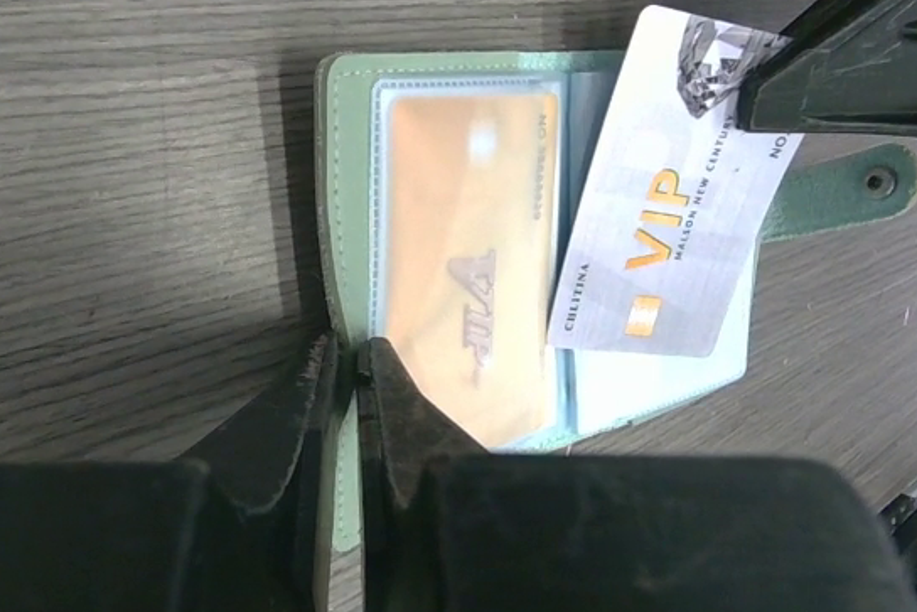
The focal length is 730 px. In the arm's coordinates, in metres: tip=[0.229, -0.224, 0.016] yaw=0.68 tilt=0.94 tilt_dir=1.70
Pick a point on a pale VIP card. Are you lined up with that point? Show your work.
Pale VIP card: at (685, 174)
Spot straight below the gripper: (331, 345)
Error right in the image ≈ 0.087 m
Error up in the image ≈ 0.035 m
Image right, in the arm's axes = (cos(yaw), sin(yaw)) = (cos(0.68), sin(0.68)) = (0.778, 0.629)
Image up, in the arm's axes = (-sin(yaw), cos(yaw)) = (-0.629, 0.778)
Move = error right · image right + error up · image up = 0.087 · (0.778, 0.629) + 0.035 · (-0.629, 0.778) = (0.046, 0.082) m
Target = tip + move = (0.229, -0.224) + (0.046, 0.082) = (0.275, -0.142) m
Length of the move = √(0.046² + 0.082²) = 0.094 m
Lined up (within 0.02 m)? 0.094 ≥ 0.02, so no
